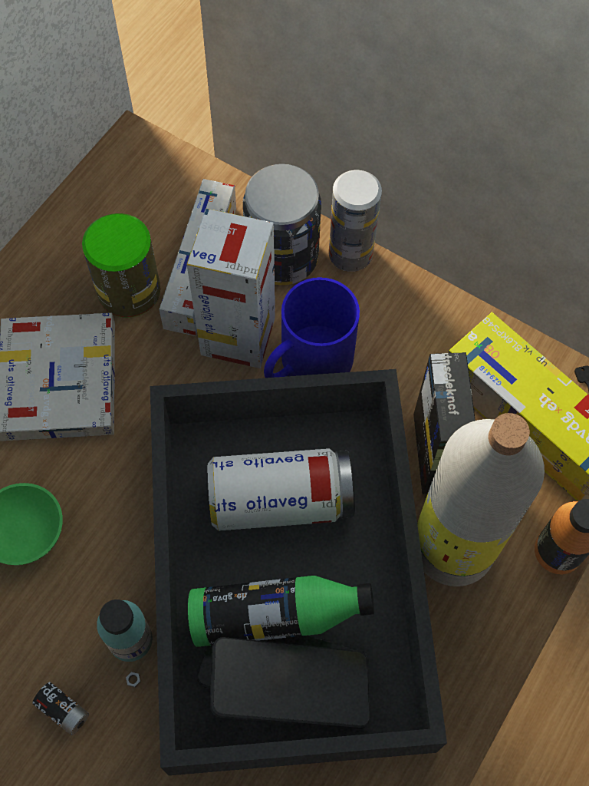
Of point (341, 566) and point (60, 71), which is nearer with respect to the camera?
point (341, 566)

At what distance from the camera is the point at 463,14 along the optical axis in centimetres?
118.1

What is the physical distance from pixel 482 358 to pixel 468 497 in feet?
0.926

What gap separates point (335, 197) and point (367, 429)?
255 millimetres

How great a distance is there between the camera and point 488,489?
88.0cm

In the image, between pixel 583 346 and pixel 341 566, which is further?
pixel 583 346

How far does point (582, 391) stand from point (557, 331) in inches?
18.49

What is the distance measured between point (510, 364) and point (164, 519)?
39.9 centimetres

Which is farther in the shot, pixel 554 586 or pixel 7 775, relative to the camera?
pixel 554 586

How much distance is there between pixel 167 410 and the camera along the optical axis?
114.3 cm

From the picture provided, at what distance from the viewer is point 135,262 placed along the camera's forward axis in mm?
1143

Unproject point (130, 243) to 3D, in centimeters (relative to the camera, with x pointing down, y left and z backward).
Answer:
(-16.1, 17.7, -115.0)

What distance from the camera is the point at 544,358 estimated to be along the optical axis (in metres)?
1.140

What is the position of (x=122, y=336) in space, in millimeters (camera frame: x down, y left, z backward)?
(-65, 198, -1226)

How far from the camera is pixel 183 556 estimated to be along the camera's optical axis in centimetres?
111.4

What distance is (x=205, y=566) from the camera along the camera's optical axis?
1.110 m

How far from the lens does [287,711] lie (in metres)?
1.002
